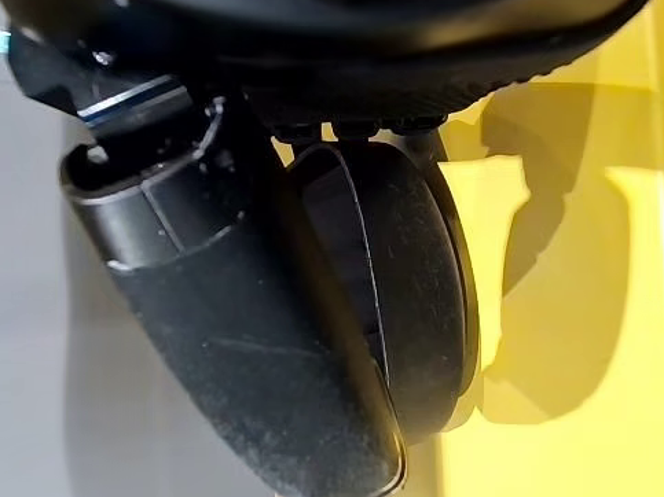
Tell me the distance from the camera to the surface at (477, 207).

Relative to the camera, the surface at (477, 207) sits at a depth of 14.9 centimeters.

The surface at (477, 207) and the surface at (204, 391): distance?

The direct distance between the surface at (477, 207) and the surface at (204, 391) works out to 11.4 centimeters.

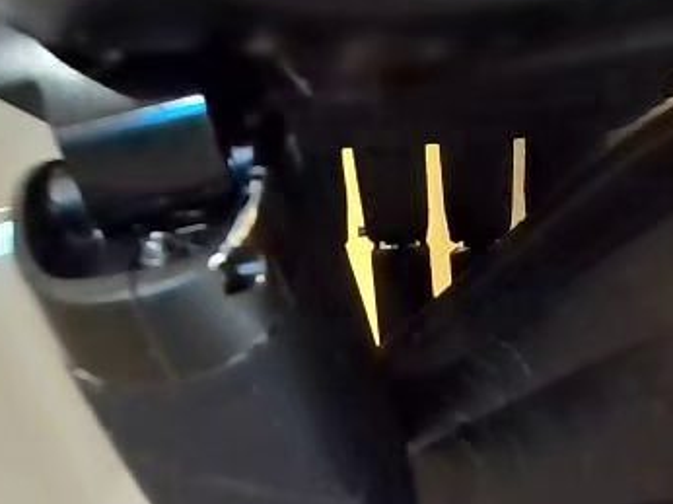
Tell me the distance from the camera to the surface at (90, 170).

Relative to the camera, the surface at (90, 170) sits at a depth of 6.0 centimeters.

The surface at (557, 250) and the surface at (90, 170): distance?

The direct distance between the surface at (557, 250) and the surface at (90, 170) works out to 6.4 centimeters.

